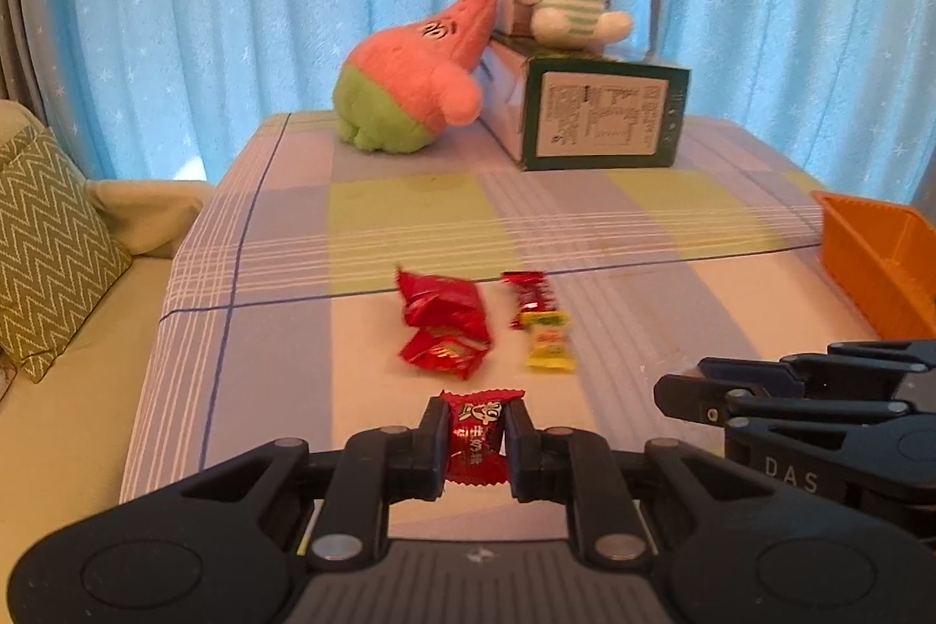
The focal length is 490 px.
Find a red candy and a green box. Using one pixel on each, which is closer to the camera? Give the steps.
Red candy: pixel (476, 430), depth: about 13.4 cm
Green box: pixel (555, 108), depth: about 47.5 cm
Depths: 13.4 < 47.5
Closer: red candy
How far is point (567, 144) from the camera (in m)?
0.502
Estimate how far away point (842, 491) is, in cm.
9.3
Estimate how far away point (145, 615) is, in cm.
3.8
